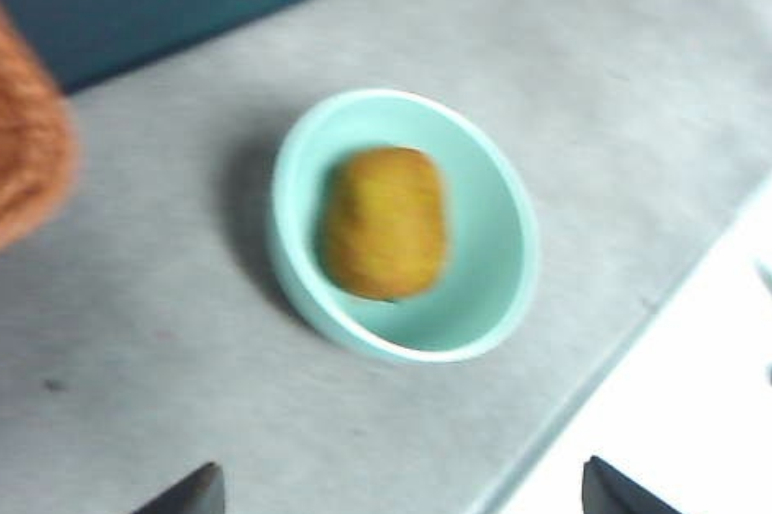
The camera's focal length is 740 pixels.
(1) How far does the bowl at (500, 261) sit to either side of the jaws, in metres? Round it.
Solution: Estimate: 0.04 m right.
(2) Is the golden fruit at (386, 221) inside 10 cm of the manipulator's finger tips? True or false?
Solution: false
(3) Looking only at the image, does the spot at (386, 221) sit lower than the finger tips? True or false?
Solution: False.
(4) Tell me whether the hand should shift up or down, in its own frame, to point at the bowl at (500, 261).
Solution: Move down.
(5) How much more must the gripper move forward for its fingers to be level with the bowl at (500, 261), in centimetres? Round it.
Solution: 22 cm ahead.
